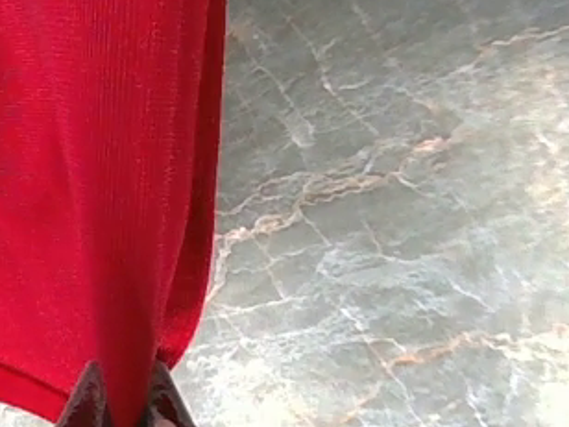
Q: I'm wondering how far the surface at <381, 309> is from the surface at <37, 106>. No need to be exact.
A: It's about 9 centimeters.
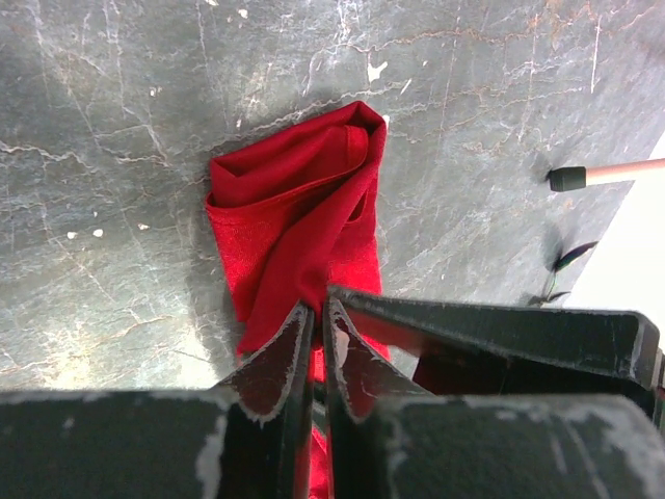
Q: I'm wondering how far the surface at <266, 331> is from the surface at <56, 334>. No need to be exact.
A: It's about 7 centimeters.
